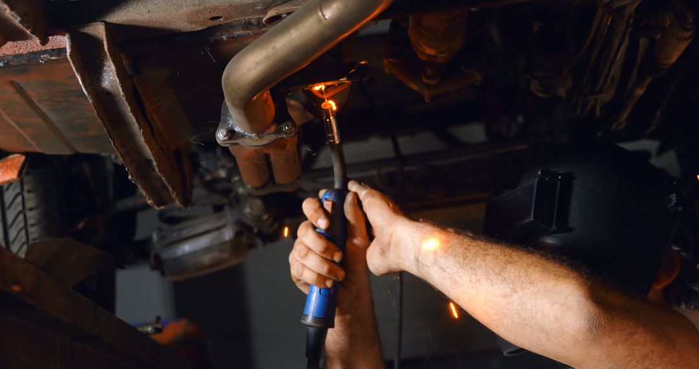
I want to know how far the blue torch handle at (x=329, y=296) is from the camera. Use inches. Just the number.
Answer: 31.2
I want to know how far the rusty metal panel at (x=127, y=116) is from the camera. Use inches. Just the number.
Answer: 30.5
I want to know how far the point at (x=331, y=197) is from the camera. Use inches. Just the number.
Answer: 31.7
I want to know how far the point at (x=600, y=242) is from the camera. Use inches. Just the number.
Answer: 31.2
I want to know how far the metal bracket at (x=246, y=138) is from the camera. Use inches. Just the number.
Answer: 28.8
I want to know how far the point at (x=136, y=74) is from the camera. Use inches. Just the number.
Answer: 30.6
